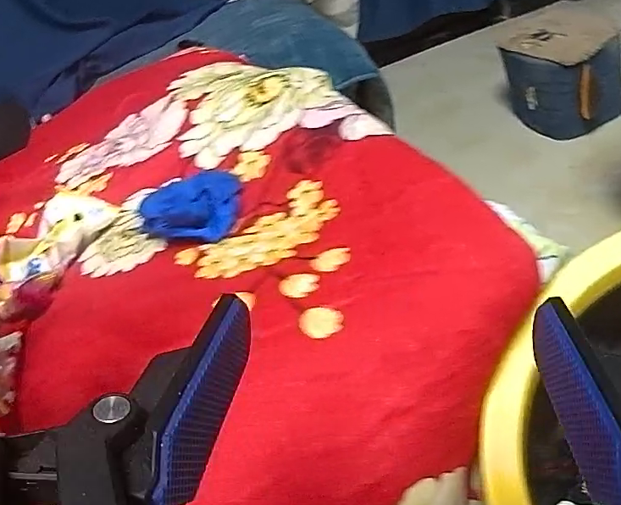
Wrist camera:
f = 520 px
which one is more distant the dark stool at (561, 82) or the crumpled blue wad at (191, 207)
the dark stool
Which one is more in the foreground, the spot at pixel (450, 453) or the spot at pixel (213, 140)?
the spot at pixel (450, 453)
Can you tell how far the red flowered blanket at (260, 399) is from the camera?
0.216 metres
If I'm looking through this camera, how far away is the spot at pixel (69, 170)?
0.526 metres
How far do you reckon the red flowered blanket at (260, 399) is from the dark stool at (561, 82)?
1.172 metres
